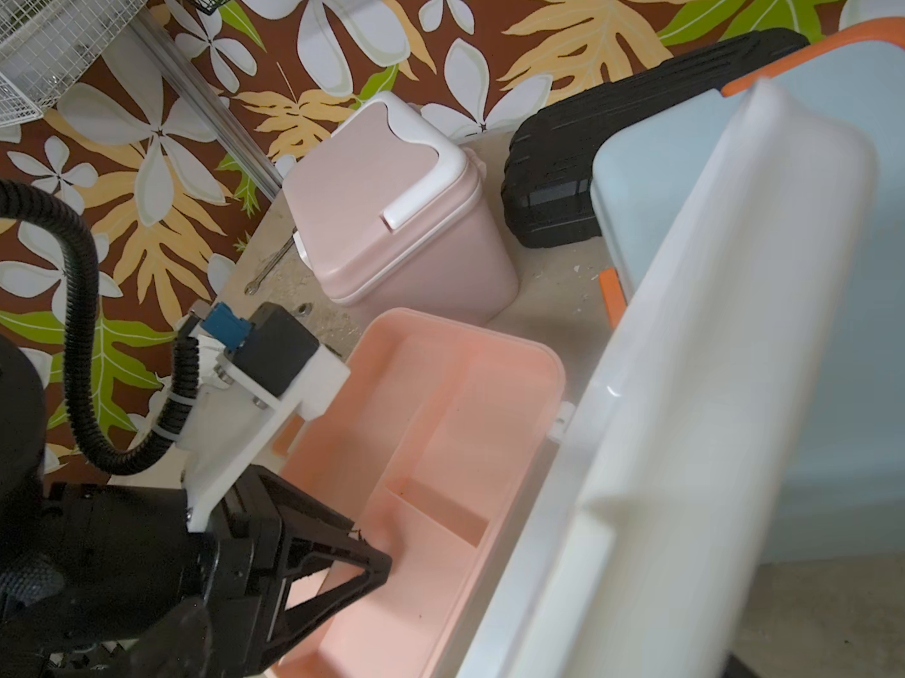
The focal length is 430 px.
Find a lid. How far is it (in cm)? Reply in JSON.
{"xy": [361, 189], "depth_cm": 37.6}
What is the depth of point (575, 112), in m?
0.43
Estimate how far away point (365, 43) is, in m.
0.60
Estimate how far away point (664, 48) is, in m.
0.49
